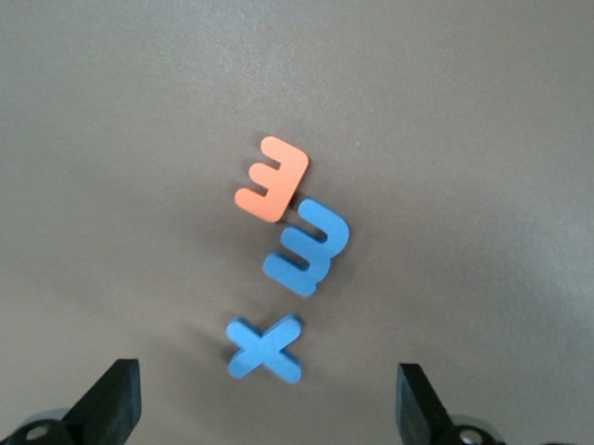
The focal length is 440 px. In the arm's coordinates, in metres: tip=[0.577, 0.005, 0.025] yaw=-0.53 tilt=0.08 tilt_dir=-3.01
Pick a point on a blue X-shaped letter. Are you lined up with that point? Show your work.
Blue X-shaped letter: at (264, 348)
Where the gripper would land: (276, 353)
Offset right in the picture ≈ -0.006 m
Offset up in the picture ≈ 0.002 m
Picture right, in the arm's axes = (cos(yaw), sin(yaw)) = (cos(-0.53), sin(-0.53)) = (0.863, -0.506)
Picture up, in the arm's axes = (-sin(yaw), cos(yaw)) = (0.506, 0.863)
Move = offset right × picture right + offset up × picture up = -0.006 × (0.863, -0.506) + 0.002 × (0.506, 0.863) = (-0.004, 0.005) m
Target = tip + move = (0.577, 0.005) + (-0.004, 0.005) = (0.573, 0.010) m
Length of the move = √((-0.004)² + 0.005²) = 0.006 m
Lined up (within 0.02 m)? 0.006 < 0.02, so yes
